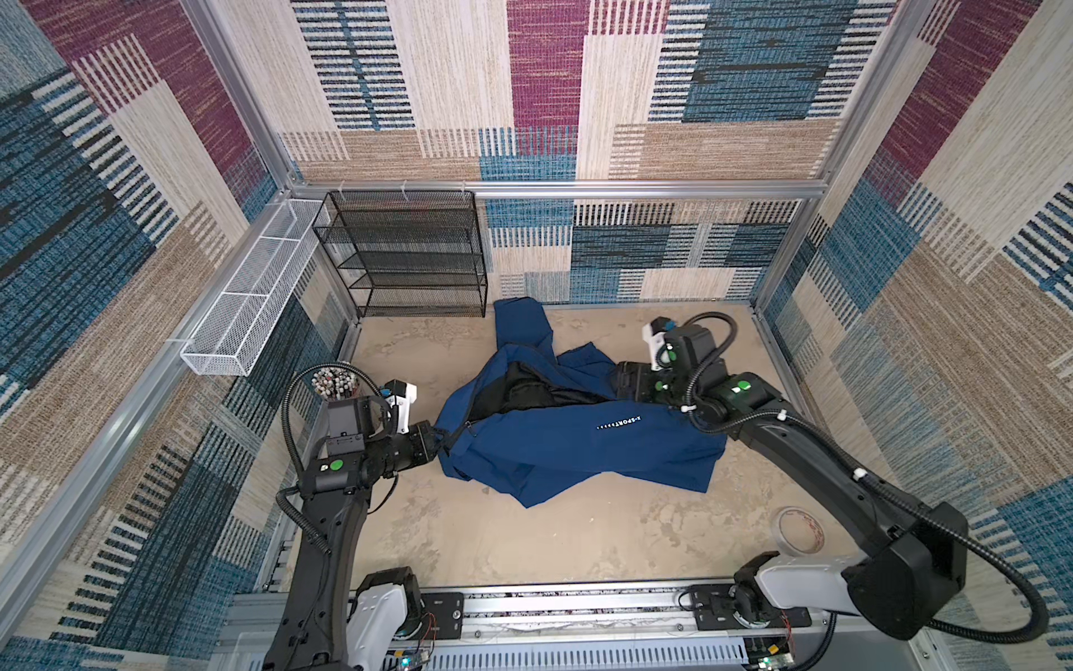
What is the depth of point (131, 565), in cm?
58.7
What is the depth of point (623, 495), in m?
0.90
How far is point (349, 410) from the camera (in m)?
0.59
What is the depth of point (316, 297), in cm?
108.2
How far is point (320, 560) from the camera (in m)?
0.45
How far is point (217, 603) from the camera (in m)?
0.74
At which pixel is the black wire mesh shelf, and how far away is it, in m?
(398, 253), 1.119 m
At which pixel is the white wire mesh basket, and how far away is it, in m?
(228, 341), 0.713 m
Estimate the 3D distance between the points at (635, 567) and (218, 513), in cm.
75.7
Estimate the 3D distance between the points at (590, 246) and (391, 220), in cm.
50.5
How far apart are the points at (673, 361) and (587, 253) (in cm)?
58.3
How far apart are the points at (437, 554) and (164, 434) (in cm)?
48.9
